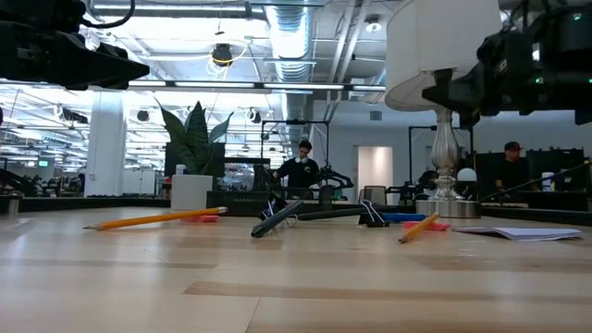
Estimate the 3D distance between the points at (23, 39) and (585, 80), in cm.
65.2
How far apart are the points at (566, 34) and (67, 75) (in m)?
0.618
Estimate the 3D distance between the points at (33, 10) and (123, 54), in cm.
12.0
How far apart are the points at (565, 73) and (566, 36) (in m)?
0.050
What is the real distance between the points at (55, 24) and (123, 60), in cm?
9.6
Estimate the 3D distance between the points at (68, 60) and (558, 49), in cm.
60.7
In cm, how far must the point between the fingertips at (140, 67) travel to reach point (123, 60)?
2.3
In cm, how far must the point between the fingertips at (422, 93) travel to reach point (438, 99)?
2.6
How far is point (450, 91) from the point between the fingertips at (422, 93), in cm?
3.8
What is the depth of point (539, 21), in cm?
42.0
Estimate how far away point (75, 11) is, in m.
0.382
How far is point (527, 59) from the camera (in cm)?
33.3
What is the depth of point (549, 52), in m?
0.403
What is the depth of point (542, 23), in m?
0.415
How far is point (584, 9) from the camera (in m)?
0.388
